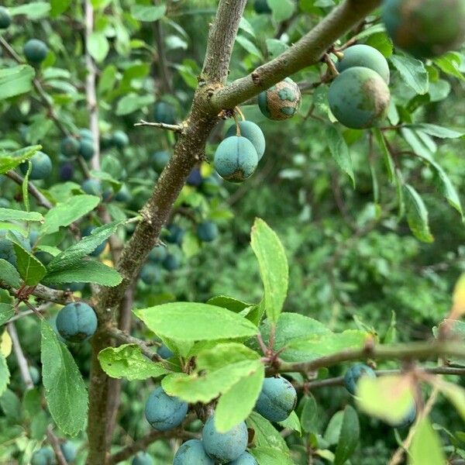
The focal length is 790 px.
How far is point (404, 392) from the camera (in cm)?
14.6
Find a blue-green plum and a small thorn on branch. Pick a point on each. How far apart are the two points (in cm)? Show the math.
Blue-green plum: at (359, 98), depth: about 19.6 cm
Small thorn on branch: at (161, 125), depth: about 22.7 cm
Difference across the image: about 5.2 cm
Depth difference = 22.7 - 19.6 = 3.1 cm
Distance = sqrt(difference across the image^2 + depth difference^2) = sqrt(5.2^2 + 3.1^2) = 6.1 cm
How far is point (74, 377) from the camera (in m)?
0.24
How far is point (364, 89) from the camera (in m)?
0.20
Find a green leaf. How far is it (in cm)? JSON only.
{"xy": [194, 322], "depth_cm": 19.0}
